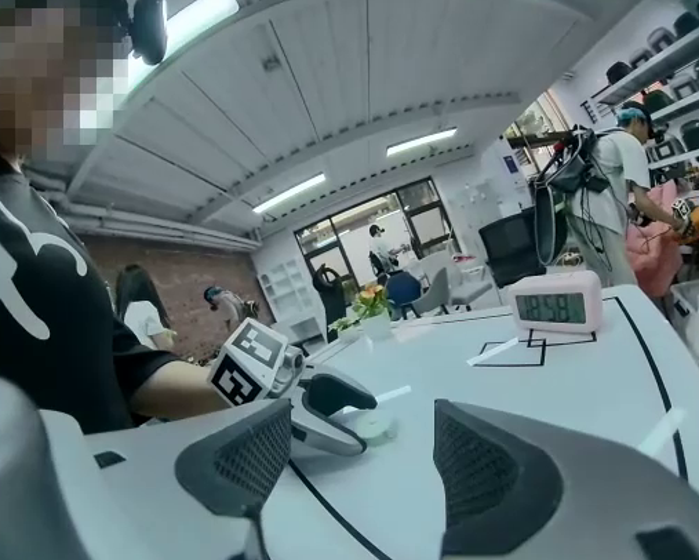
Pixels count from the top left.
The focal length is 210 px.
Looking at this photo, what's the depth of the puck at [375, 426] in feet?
Approx. 0.7 feet

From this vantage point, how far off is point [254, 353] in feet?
Approx. 0.7 feet

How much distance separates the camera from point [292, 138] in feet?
Approx. 7.7 feet

